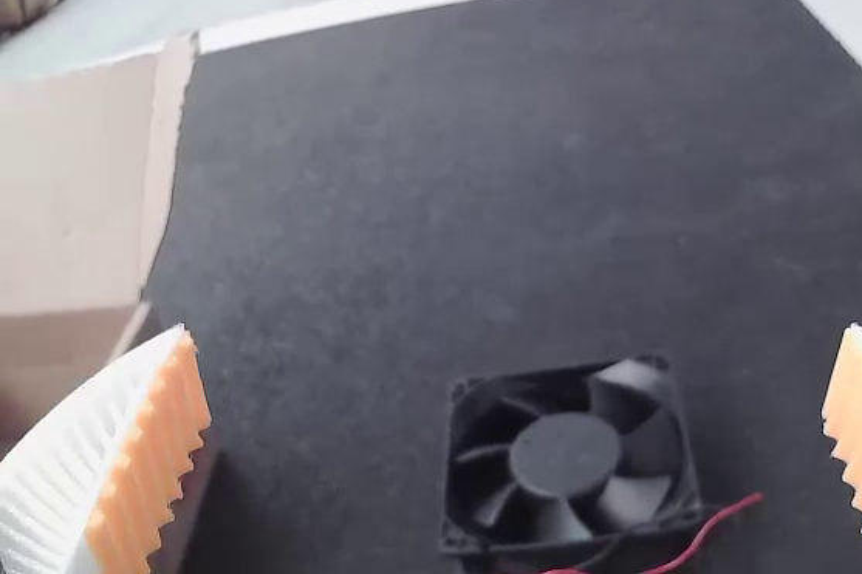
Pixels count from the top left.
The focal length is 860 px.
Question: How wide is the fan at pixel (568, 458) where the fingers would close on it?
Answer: I'd put it at 9.1 cm.

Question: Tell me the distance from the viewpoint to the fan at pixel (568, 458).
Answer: That's 30.6 cm.

